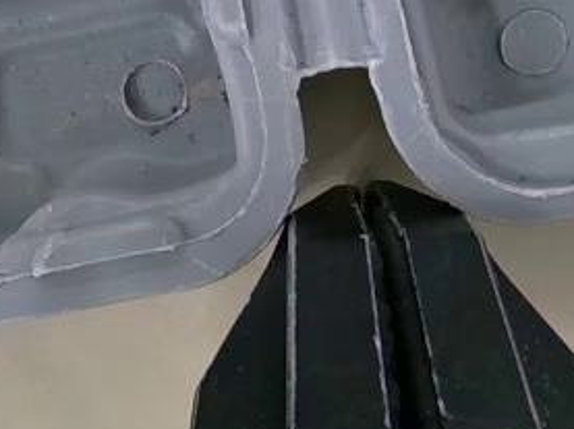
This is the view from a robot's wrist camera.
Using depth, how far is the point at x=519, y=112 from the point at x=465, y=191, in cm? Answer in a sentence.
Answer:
The direct distance between the point at x=519, y=112 and the point at x=465, y=191 works out to 1.4 cm.
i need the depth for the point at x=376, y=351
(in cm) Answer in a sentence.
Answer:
Along the camera's viewing axis, the point at x=376, y=351 is 6.6 cm out.
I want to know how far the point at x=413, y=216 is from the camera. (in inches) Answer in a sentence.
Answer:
The point at x=413, y=216 lies at roughly 3.4 in from the camera.
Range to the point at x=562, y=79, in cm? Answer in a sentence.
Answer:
In this image, the depth of the point at x=562, y=79 is roughly 9.3 cm.
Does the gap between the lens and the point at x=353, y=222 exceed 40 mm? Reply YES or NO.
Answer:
YES
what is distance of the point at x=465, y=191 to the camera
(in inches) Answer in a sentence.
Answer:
The estimated depth of the point at x=465, y=191 from the camera is 3.2 in.
